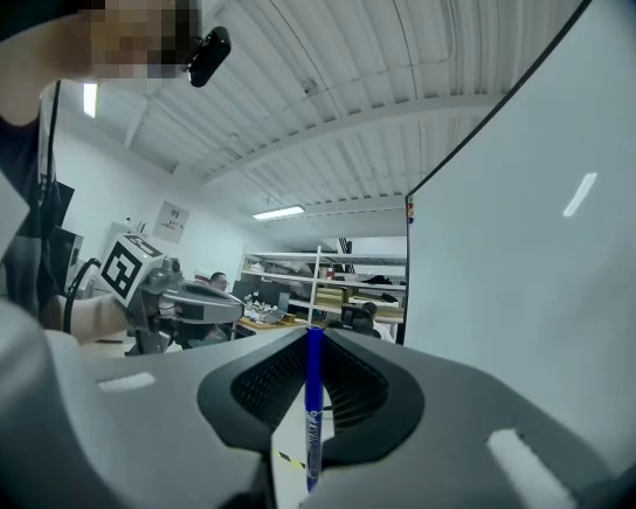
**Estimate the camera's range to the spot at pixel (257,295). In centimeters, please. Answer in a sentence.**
The spot at pixel (257,295) appears at a camera distance of 283 centimetres.

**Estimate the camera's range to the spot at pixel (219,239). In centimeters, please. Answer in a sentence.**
The spot at pixel (219,239) appears at a camera distance of 308 centimetres.

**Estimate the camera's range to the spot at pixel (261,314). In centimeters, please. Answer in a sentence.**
The spot at pixel (261,314) appears at a camera distance of 238 centimetres.

